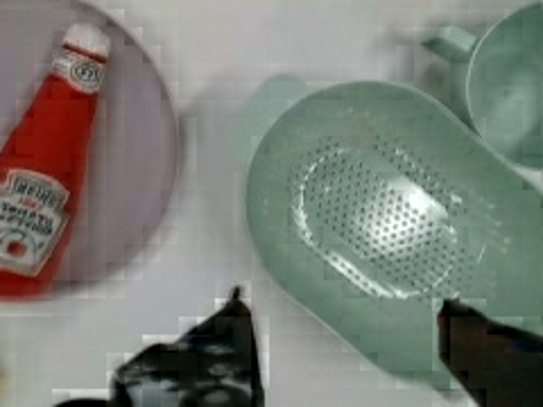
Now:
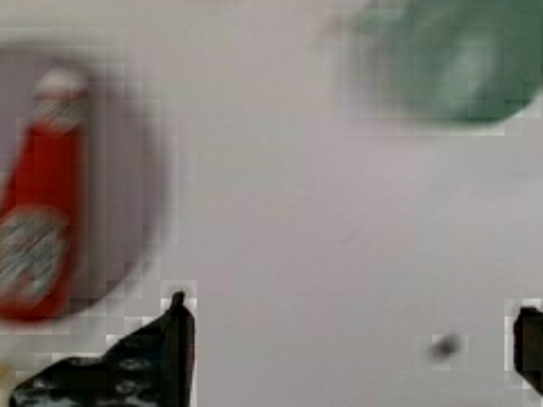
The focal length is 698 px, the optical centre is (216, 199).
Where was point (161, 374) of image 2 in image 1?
on the gripper
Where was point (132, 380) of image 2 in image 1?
on the gripper
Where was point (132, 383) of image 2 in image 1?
on the gripper
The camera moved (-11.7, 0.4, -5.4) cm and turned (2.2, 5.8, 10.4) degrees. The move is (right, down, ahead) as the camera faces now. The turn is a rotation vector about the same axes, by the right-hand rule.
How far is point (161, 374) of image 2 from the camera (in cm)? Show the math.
Same point in image 1: it moves with the camera, so can't triangulate
Depth ≈ 11.9 cm
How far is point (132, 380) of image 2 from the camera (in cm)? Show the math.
Same point in image 1: it moves with the camera, so can't triangulate
Depth ≈ 11.8 cm
